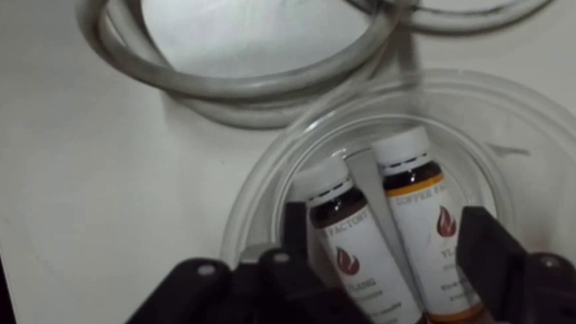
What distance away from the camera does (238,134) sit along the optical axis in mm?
206

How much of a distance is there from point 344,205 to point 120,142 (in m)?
0.101

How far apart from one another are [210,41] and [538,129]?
14.1 centimetres

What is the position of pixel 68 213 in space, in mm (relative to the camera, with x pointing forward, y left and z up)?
(214, 96, -23)

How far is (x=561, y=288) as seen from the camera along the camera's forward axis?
0.106 metres

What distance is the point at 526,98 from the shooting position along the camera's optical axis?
0.653 ft

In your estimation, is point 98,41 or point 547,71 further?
point 547,71

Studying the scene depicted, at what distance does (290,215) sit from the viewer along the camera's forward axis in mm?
151

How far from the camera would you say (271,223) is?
205 millimetres

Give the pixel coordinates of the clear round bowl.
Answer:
(566,183)

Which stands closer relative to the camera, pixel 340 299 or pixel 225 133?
pixel 340 299

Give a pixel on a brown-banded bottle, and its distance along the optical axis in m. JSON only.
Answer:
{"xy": [365, 262], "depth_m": 0.178}

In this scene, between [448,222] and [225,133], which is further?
[225,133]

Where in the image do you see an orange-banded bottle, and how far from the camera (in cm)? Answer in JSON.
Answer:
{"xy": [427, 228], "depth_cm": 17.7}

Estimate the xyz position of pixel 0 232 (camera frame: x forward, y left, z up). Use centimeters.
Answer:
(21.6, 12.8, -3.1)

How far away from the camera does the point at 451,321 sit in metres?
0.177

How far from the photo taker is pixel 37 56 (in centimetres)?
20.9

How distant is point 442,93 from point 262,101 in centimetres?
7.5

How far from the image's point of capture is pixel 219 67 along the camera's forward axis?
0.204 metres

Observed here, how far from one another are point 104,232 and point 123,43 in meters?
0.082
